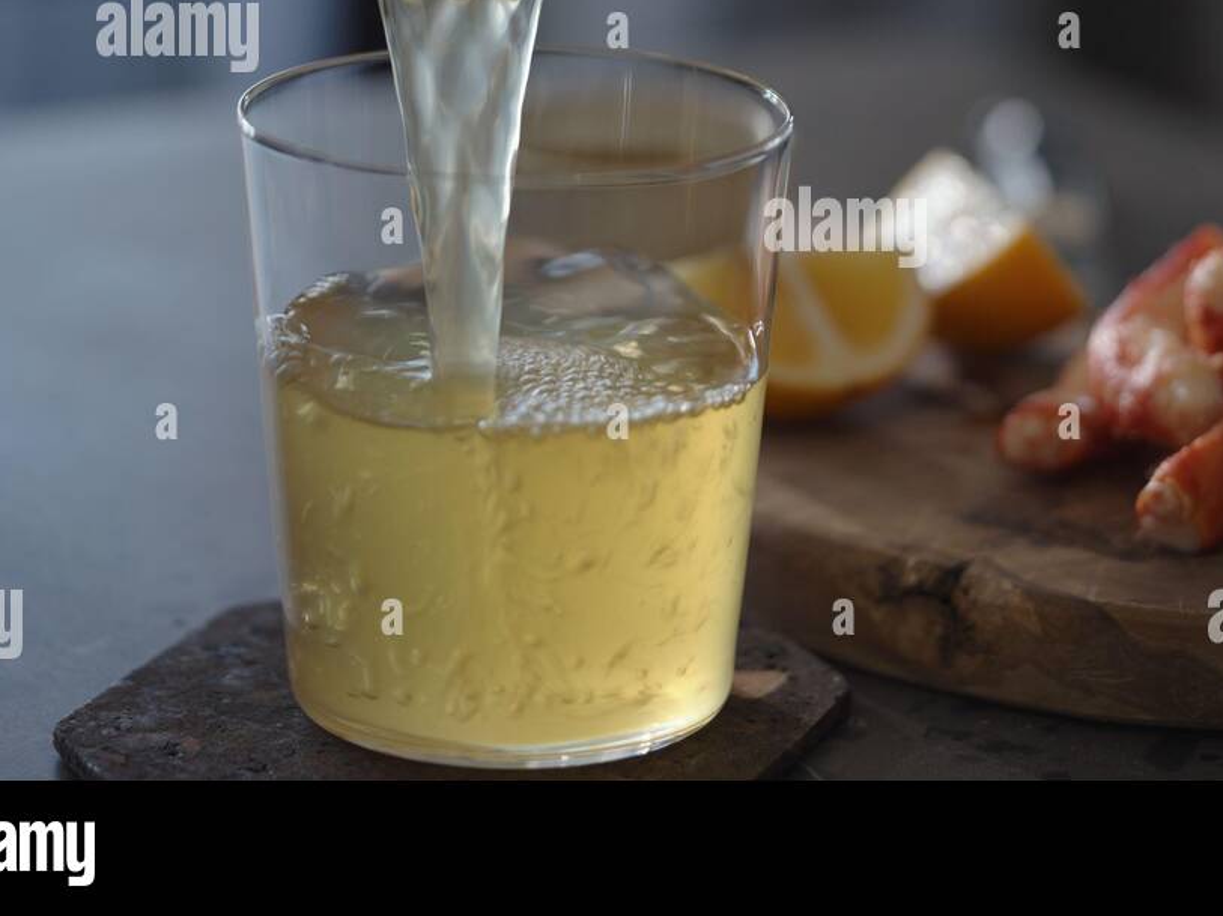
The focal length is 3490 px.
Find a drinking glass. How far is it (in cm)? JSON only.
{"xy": [573, 439], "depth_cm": 53.0}
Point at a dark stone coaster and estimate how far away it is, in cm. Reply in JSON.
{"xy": [276, 737], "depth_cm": 55.4}
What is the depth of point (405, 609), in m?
0.538
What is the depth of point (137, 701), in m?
0.565
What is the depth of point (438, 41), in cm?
53.3
